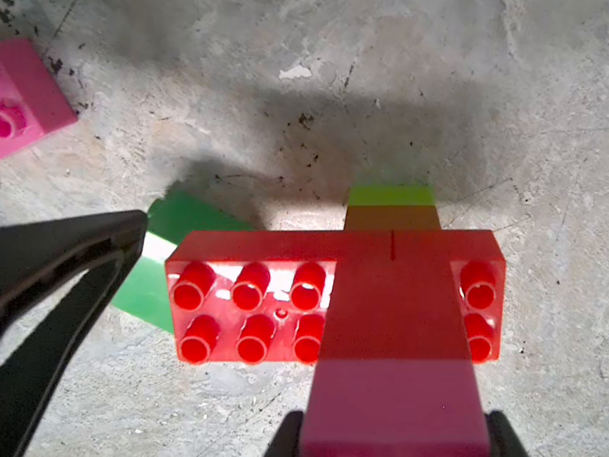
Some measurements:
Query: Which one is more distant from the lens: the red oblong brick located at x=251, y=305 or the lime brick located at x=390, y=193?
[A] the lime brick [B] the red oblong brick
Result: A
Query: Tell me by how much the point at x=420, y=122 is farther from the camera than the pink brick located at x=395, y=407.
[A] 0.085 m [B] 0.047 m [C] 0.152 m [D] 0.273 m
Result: A
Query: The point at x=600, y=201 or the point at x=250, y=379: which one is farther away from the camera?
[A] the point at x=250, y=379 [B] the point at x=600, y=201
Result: A
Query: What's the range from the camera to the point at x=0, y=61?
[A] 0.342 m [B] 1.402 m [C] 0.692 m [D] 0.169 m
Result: D
